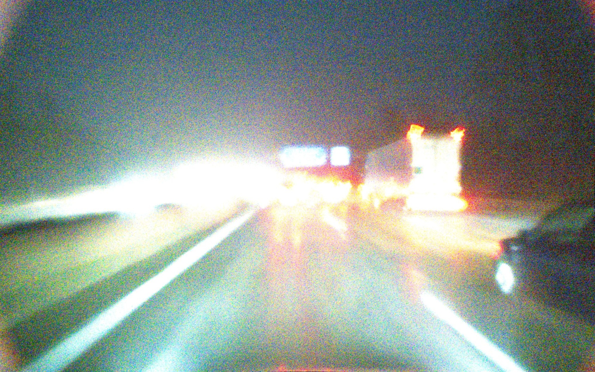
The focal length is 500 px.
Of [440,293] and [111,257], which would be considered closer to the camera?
[440,293]

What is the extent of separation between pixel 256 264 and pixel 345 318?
12.6 feet

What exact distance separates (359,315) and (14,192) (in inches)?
3342

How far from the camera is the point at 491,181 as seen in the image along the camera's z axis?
2475cm

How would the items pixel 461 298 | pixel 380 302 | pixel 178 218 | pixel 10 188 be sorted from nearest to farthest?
pixel 380 302 → pixel 461 298 → pixel 178 218 → pixel 10 188

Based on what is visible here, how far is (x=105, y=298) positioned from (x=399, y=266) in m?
5.28

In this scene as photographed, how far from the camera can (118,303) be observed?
20.3 ft

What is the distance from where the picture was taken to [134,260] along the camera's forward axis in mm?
9350

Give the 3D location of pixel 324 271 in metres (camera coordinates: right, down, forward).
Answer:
(0.39, 1.51, 8.92)

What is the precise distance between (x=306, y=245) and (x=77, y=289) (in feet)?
21.9

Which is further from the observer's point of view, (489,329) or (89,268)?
(89,268)

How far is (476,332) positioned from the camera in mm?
5366

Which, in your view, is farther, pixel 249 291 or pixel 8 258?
pixel 249 291

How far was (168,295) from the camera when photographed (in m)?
7.00

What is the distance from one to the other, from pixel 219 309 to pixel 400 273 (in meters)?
3.84

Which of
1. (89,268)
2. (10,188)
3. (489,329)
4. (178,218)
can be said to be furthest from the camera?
(10,188)

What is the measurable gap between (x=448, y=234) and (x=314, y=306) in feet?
65.6

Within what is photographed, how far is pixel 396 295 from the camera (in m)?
7.09

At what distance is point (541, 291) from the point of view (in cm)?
599

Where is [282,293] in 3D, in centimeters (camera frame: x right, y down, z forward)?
(-28, 149, 707)

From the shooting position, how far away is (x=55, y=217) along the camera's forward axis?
9.27 metres

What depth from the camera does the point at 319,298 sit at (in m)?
6.82

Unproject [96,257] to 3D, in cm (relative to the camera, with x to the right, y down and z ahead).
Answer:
(-331, 114, 804)
